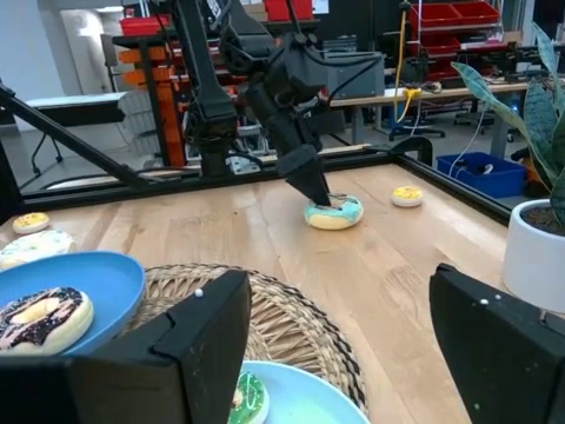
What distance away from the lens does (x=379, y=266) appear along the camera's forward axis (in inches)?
16.85

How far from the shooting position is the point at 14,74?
13.462 feet

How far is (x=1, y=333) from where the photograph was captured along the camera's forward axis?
31.5 cm

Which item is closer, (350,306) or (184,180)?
(350,306)

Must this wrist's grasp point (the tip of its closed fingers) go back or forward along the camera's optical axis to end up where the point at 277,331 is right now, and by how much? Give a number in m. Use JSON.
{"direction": "forward", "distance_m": 0.230}

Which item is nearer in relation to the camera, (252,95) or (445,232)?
(445,232)

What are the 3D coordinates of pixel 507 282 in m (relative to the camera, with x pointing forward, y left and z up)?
(0.366, -0.226, -0.070)

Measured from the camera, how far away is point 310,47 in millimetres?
488

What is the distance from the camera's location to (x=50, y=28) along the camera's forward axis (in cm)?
410.5

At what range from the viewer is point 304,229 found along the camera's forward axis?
0.537m

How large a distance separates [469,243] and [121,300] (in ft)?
1.301

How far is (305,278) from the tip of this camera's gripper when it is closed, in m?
0.315

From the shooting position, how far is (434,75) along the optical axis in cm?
315.9

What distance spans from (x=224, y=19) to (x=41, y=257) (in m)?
0.394

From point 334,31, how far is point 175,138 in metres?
1.878

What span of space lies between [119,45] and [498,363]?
2.695 m

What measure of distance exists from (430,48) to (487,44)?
51.6cm

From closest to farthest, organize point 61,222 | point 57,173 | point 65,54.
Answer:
point 61,222 < point 57,173 < point 65,54

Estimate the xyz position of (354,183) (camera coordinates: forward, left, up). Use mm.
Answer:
(692, -133, 52)

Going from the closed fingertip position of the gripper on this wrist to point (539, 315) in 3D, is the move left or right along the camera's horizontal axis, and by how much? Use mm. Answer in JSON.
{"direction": "right", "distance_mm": 33}

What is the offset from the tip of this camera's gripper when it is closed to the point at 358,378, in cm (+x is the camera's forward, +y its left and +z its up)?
(17.3, -4.0, -10.5)

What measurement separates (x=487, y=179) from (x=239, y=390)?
271.4 centimetres

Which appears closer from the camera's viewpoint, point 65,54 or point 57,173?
point 57,173

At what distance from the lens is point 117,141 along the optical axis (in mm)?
3490

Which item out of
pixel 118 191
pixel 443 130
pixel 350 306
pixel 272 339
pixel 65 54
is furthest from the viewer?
pixel 65 54

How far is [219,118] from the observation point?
0.677 m

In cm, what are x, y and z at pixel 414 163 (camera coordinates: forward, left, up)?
(71.8, -25.5, 9.4)
